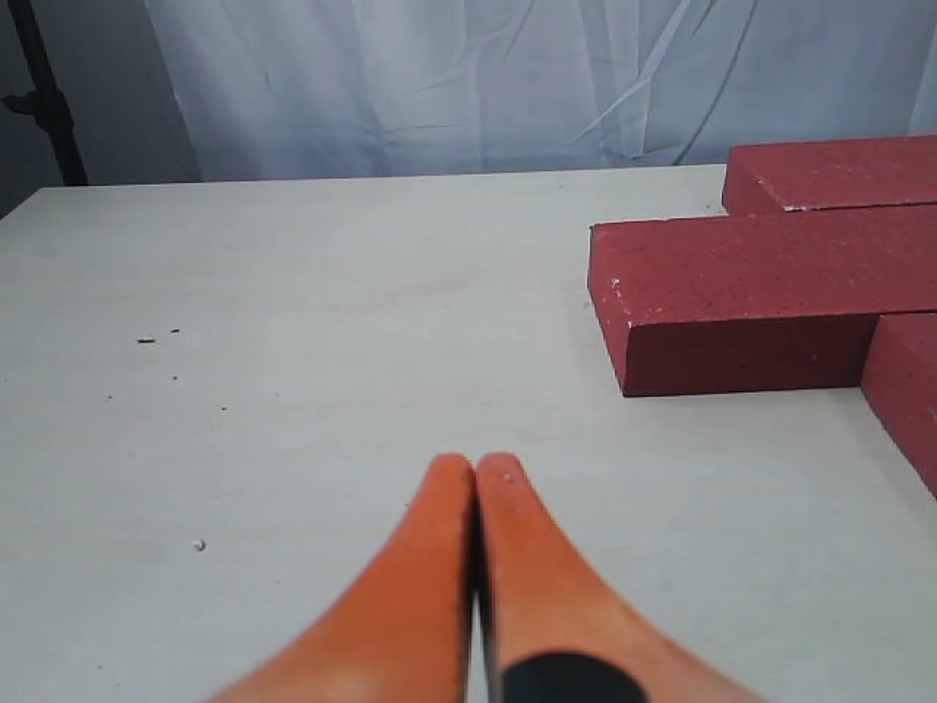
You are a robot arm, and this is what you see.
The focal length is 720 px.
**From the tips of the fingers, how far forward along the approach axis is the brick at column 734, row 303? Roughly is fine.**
10 inches more.

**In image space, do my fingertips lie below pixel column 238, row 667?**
No.

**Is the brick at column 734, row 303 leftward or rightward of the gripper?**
Right, judging by the image.

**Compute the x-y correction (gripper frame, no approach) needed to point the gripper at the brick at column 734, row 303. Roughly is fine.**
Move 5 inches right and 2 inches down.

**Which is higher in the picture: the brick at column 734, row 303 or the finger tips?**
The brick at column 734, row 303 is higher in the picture.

